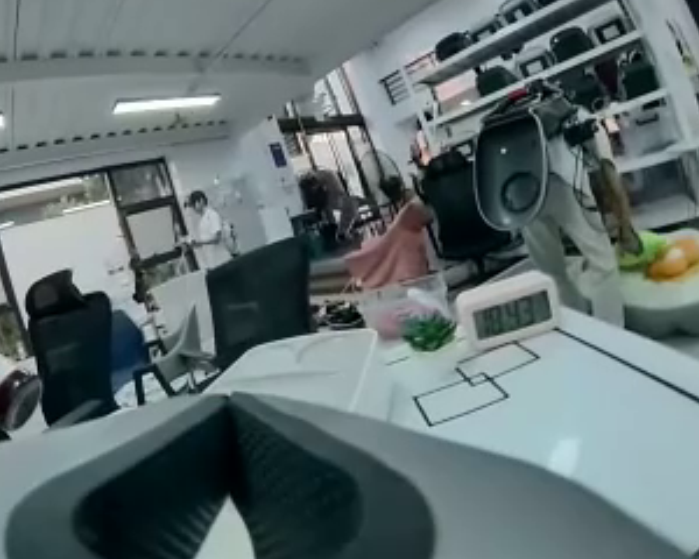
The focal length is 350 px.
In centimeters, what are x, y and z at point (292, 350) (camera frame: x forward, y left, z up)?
(48.0, 7.4, -9.8)

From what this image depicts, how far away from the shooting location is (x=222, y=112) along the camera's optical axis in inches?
158.64

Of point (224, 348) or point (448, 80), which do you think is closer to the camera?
point (224, 348)

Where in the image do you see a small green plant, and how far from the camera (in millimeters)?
[425, 327], 483 millimeters

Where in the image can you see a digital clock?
(502, 308)

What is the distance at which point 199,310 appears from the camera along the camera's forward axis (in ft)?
5.468

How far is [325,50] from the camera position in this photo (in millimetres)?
3674

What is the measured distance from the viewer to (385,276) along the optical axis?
2.855 metres

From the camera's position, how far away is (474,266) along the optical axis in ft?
9.551

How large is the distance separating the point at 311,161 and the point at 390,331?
3166 millimetres

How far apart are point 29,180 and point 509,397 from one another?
185.54 inches

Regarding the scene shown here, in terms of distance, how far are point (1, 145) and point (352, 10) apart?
13.688 ft

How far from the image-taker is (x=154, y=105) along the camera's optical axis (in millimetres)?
2576

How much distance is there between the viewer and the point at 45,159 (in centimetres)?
292.3

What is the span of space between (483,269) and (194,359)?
7.062ft

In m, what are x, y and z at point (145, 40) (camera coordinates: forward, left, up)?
(2.108, 1.556, 1.959)

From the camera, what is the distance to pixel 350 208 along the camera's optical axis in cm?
543.9

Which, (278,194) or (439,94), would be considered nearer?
(439,94)

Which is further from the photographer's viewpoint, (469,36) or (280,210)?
(280,210)
